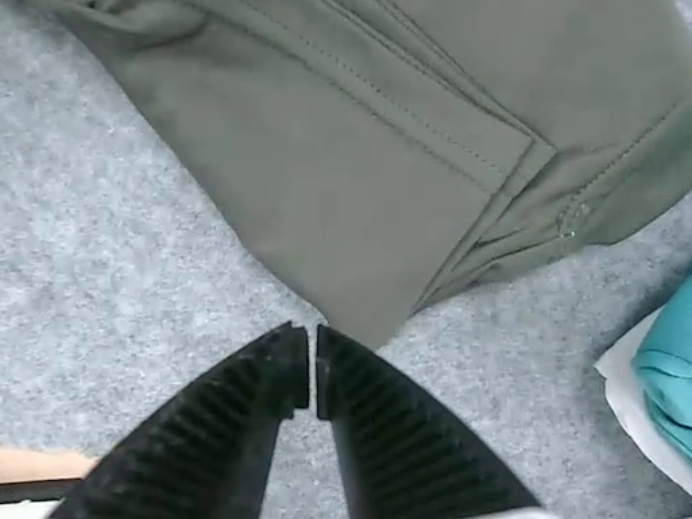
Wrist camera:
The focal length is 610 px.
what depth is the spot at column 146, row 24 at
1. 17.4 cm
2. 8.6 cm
1
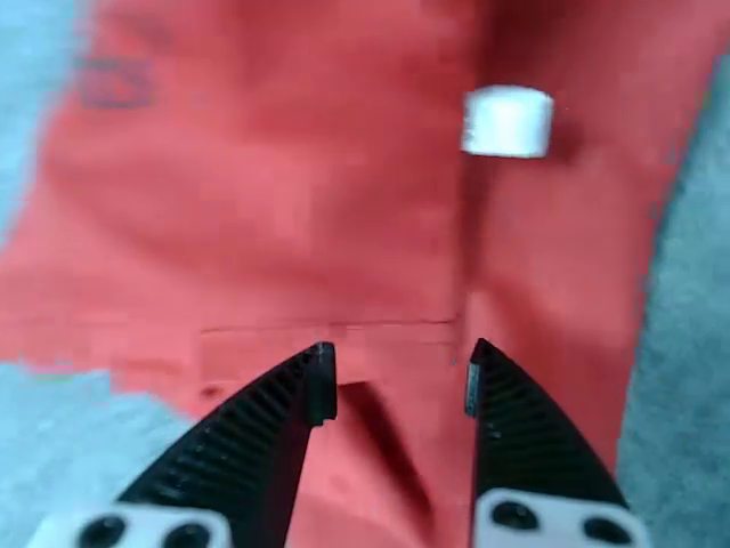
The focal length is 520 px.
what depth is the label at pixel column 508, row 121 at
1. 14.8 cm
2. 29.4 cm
1
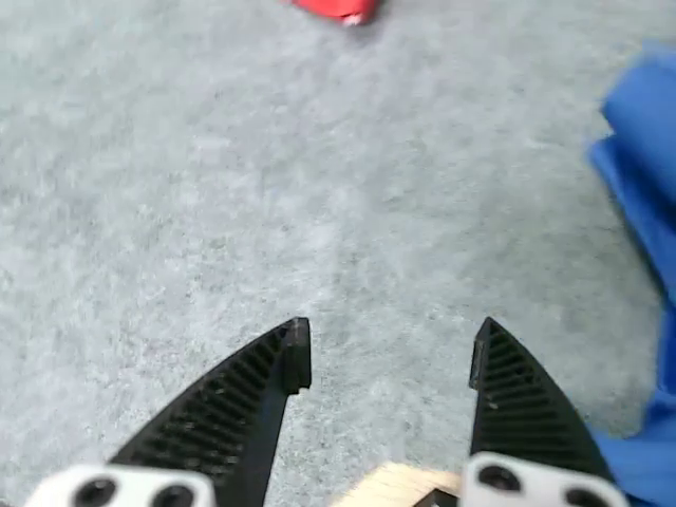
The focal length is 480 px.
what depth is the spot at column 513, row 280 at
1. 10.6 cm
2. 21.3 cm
2
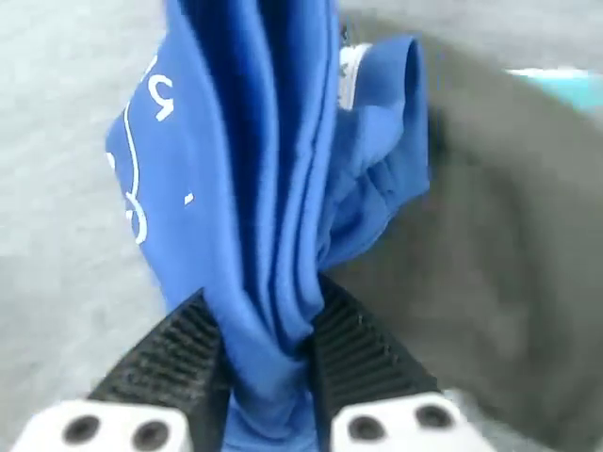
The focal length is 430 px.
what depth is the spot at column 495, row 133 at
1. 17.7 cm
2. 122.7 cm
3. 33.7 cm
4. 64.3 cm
1
